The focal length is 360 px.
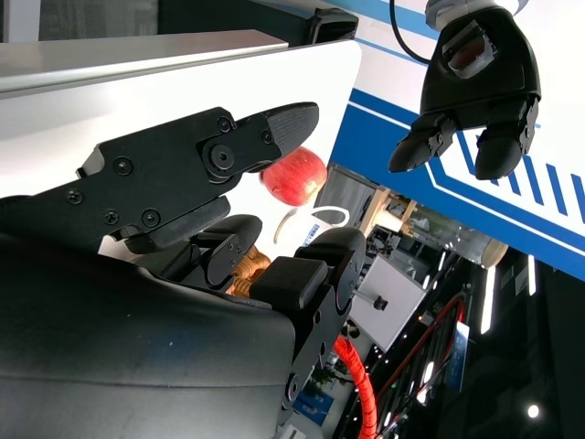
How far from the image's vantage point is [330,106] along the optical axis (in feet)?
1.700

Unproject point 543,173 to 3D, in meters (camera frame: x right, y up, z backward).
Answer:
(0.669, 0.132, -0.962)

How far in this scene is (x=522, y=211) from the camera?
3.420 feet

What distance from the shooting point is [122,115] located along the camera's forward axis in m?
0.200

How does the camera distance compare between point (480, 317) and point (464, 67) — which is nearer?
point (464, 67)

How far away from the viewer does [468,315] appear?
4108 mm

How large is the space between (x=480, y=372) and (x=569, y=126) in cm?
319.9

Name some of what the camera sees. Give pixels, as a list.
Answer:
- apple [294, 175]

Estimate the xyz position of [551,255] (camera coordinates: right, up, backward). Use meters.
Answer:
(0.755, -0.099, -1.050)

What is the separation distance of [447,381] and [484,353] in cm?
48.6

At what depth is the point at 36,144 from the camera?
0.165 meters

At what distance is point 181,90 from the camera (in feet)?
0.758

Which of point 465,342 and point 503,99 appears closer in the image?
point 503,99

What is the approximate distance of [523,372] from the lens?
2906mm

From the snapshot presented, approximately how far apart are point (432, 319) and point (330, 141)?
4691mm

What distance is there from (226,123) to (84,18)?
1.094 m

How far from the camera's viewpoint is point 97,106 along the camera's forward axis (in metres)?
0.183

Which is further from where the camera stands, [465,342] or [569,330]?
[465,342]
